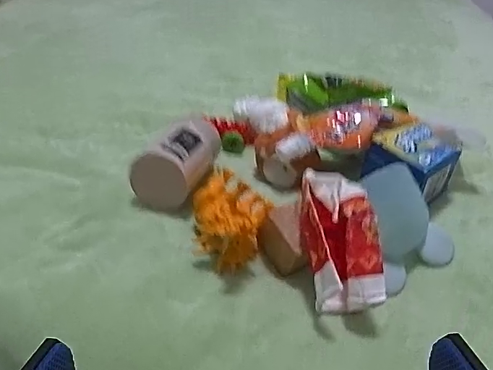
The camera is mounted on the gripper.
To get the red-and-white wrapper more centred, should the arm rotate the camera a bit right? yes
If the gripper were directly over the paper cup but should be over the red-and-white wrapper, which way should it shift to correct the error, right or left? right
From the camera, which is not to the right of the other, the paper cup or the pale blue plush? the paper cup
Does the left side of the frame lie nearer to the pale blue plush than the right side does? no
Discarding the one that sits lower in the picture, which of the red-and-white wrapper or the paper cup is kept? the paper cup
